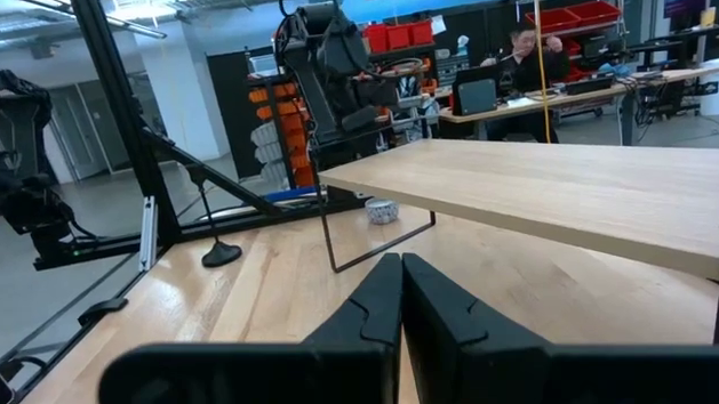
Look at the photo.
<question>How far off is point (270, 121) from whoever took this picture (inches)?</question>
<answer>111.7 in</answer>
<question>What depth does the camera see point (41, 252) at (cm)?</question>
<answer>74.8 cm</answer>
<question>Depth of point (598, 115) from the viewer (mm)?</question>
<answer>4357 mm</answer>
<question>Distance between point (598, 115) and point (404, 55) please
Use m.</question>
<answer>3.357 m</answer>
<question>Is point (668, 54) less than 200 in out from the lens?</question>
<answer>yes</answer>
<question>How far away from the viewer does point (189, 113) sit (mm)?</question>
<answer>4427 mm</answer>
